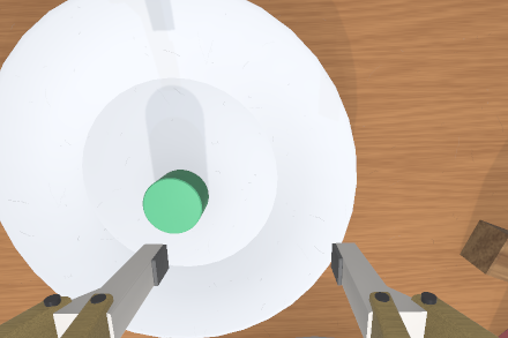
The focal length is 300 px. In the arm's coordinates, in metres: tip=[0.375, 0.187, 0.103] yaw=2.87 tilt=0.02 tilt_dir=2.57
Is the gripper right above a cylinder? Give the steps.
Cylinder: pixel (176, 201)
Spot straight below the gripper: (253, 211)
Error right in the picture ≈ -0.044 m
Error up in the picture ≈ 0.016 m
Picture right, in the arm's axes = (cos(yaw), sin(yaw)) = (cos(2.87), sin(2.87)) = (-0.963, 0.268)
Picture up, in the arm's axes = (-sin(yaw), cos(yaw)) = (-0.268, -0.963)
Move = error right * picture right + error up * picture up = -0.044 * (-0.963, 0.268) + 0.016 * (-0.268, -0.963) = (0.038, -0.027) m
Target = tip + move = (0.375, 0.187) + (0.038, -0.027) = (0.413, 0.160) m
Length of the move = sqrt(0.038^2 + (-0.027)^2) = 0.047 m
Lined up (within 0.02 m)? 0.047 >= 0.02, so no
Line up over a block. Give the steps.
Block: pixel (502, 254)
Spot straight below the gripper: (253, 211)
Error right in the picture ≈ 0.153 m
Error up in the picture ≈ -0.021 m
Picture right, in the arm's axes = (cos(yaw), sin(yaw)) = (cos(2.87), sin(2.87)) = (-0.963, 0.268)
Picture up, in the arm's axes = (-sin(yaw), cos(yaw)) = (-0.268, -0.963)
Move = error right * picture right + error up * picture up = 0.153 * (-0.963, 0.268) + (-0.021) * (-0.268, -0.963) = (-0.142, 0.061) m
Target = tip + move = (0.375, 0.187) + (-0.142, 0.061) = (0.233, 0.248) m
Length of the move = sqrt((-0.142)^2 + 0.061^2) = 0.155 m
Already lined up (within 0.02 m)? 0.155 >= 0.02, so no
